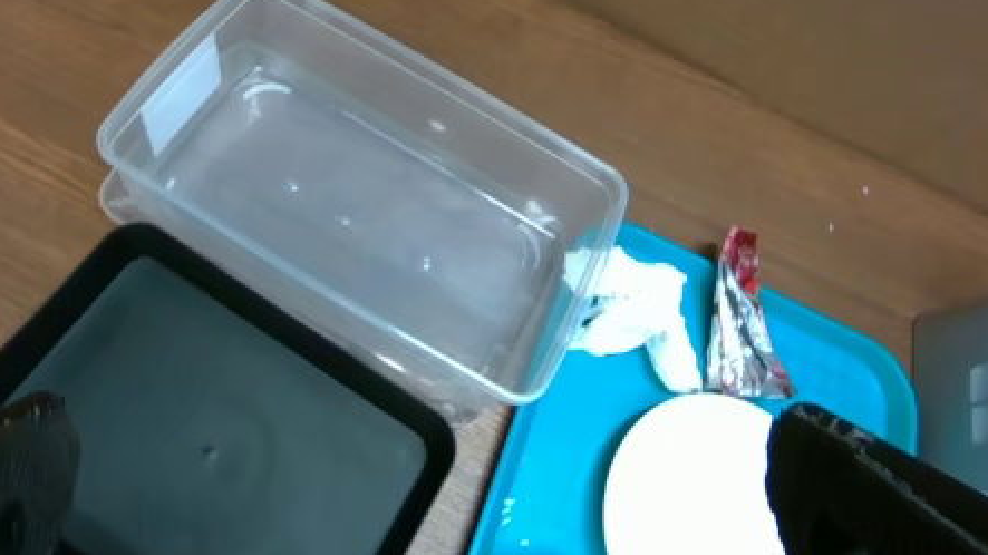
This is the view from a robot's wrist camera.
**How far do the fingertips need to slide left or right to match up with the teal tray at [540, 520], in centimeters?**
right 7.8

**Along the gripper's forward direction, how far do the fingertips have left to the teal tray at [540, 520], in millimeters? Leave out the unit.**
265

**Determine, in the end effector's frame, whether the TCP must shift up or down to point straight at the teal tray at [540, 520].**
down

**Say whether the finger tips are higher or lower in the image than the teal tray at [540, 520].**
higher

